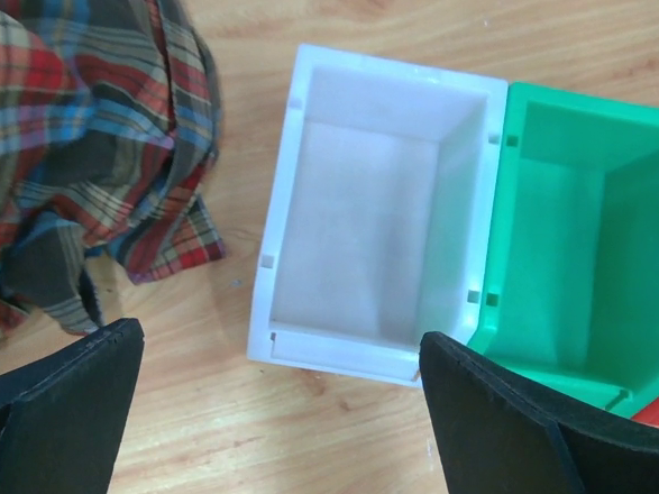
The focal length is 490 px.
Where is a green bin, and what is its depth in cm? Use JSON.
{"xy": [595, 270], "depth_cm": 33.8}
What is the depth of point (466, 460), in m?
0.109
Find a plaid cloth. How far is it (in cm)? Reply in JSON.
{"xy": [9, 118], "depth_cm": 21.9}
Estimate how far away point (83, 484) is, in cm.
10.9
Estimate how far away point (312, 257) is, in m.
0.335
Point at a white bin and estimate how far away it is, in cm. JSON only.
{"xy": [369, 268], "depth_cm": 33.6}
